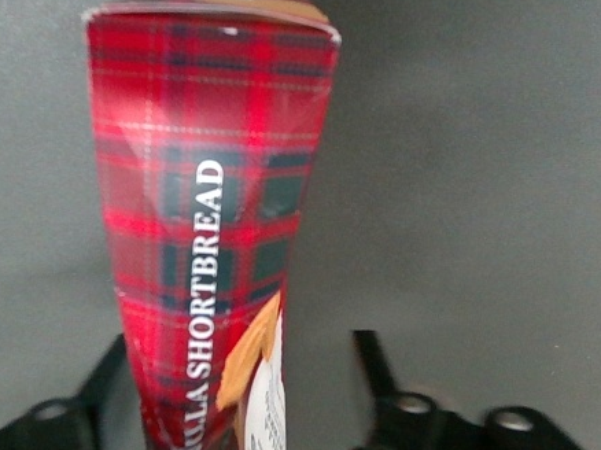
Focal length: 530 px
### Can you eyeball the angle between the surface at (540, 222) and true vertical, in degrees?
about 90 deg

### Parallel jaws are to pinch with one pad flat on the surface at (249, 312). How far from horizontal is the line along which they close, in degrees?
about 56 deg

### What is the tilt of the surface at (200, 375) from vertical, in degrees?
about 81 deg

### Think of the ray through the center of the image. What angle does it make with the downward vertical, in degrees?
about 28 deg

